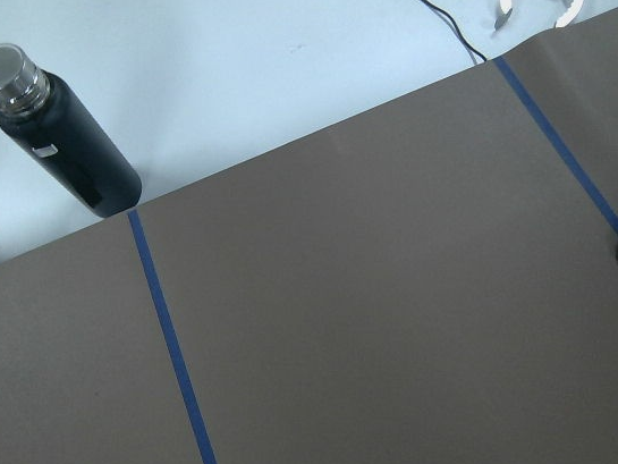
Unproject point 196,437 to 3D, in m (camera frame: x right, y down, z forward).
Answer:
(-0.093, 0.170, 0.433)

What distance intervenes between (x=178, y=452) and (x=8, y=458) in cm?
14.8

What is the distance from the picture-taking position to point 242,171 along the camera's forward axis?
527 mm

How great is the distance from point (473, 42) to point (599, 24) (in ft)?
0.549

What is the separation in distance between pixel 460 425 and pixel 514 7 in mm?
557

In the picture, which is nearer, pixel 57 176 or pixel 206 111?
pixel 57 176

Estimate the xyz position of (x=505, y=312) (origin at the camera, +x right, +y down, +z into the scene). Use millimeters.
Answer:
(168, 69, 449)

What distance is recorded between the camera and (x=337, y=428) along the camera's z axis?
1.396ft

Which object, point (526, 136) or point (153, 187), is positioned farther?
point (153, 187)

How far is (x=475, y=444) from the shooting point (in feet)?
1.349

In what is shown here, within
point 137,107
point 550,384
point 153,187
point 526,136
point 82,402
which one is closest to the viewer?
point 550,384

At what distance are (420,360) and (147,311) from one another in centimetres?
24.6

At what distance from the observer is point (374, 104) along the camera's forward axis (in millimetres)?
667

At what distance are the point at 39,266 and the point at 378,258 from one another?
32.5 cm

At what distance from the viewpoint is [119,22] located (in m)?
0.760

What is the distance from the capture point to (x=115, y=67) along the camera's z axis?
729mm

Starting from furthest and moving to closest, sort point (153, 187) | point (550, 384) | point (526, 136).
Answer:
point (153, 187)
point (526, 136)
point (550, 384)

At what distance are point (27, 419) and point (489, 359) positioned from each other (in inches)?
15.68

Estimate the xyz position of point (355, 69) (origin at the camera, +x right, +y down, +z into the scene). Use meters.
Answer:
(0.060, -0.211, 0.691)

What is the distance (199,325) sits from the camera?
0.471 meters

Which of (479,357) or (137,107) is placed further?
(137,107)

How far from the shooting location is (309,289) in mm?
474

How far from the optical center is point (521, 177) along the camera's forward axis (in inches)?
19.49
